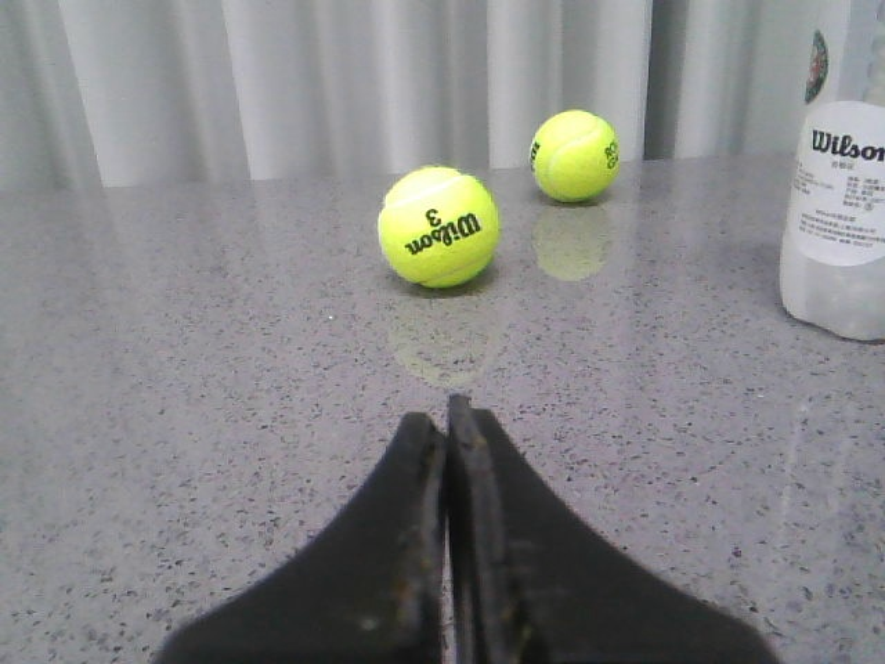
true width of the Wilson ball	6.6 cm
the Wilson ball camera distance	35.2 cm
